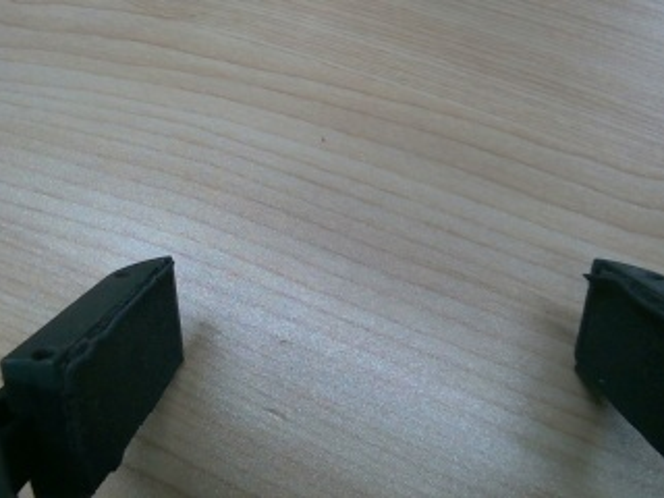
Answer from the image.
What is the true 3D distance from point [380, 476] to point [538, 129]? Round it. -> 11 centimeters.
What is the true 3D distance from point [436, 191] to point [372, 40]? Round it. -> 6 centimeters.
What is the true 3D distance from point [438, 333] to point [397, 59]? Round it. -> 9 centimeters.
